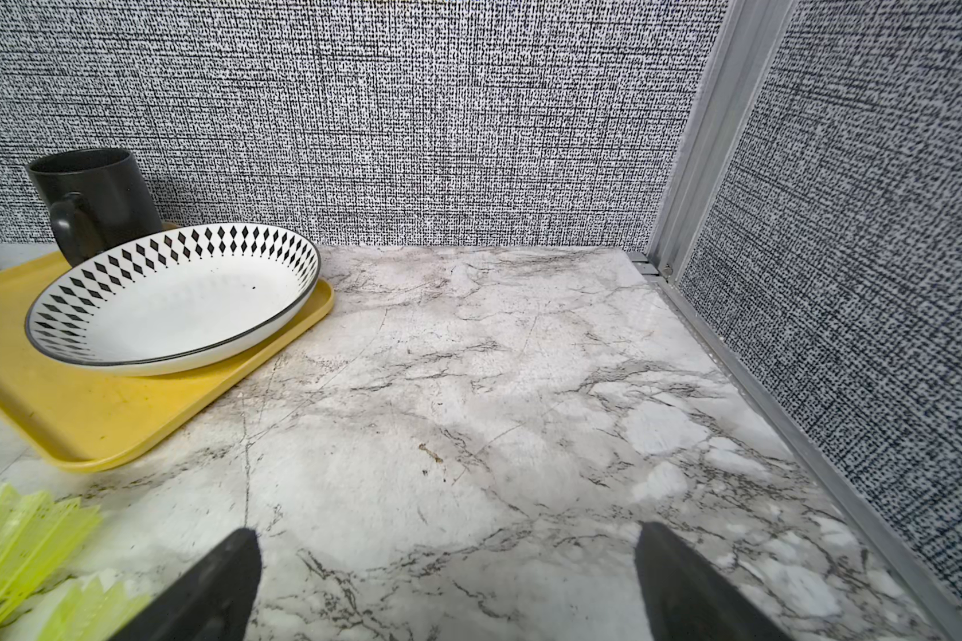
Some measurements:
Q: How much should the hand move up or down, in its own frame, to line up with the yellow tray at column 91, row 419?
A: Down by 73 millimetres
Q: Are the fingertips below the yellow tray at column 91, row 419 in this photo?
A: Yes
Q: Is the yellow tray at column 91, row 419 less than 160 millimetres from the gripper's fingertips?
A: No
